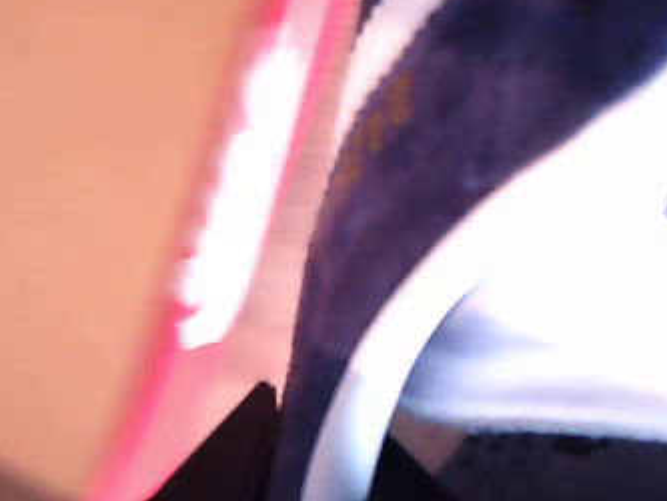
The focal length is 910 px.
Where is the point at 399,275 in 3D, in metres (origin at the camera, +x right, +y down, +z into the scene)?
(0.006, 0.002, 0.082)

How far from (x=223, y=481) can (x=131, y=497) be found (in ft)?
0.658

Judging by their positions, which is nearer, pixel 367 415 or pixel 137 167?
pixel 367 415

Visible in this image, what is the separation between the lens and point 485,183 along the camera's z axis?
79mm

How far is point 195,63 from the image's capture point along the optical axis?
0.860ft

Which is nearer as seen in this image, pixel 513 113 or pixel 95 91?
pixel 513 113

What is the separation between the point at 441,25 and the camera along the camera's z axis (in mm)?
88

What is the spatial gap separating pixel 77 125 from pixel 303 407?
0.670 feet

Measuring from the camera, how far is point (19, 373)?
288 mm

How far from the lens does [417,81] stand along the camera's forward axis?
8.8 cm

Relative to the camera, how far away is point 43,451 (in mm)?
290

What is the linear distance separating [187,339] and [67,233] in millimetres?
50

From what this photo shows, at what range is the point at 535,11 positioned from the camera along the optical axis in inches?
3.26

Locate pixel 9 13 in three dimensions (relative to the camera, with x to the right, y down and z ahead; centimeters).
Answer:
(-9.9, -7.2, 27.0)

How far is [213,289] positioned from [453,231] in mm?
198

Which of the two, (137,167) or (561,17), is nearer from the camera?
(561,17)

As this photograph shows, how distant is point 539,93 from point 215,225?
196 millimetres

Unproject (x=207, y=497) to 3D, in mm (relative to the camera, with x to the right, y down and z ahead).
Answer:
(-13, 26, 96)

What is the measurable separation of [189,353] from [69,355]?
4.0 cm

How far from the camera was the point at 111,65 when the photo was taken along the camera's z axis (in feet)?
0.876

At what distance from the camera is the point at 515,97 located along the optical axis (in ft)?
0.265
